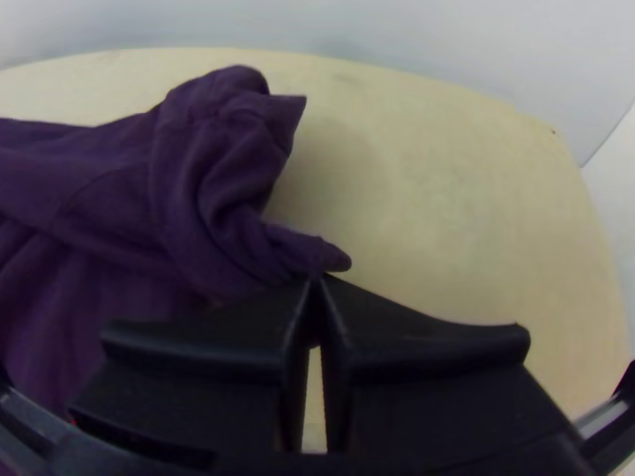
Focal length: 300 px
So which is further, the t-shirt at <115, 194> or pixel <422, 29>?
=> pixel <422, 29>
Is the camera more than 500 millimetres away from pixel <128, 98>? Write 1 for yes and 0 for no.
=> 0
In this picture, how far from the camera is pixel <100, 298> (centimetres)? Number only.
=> 13.9
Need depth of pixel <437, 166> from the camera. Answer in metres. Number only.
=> 0.231
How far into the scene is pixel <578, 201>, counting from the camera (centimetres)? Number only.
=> 24.2
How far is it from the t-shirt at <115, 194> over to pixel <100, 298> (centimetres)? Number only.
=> 6.1
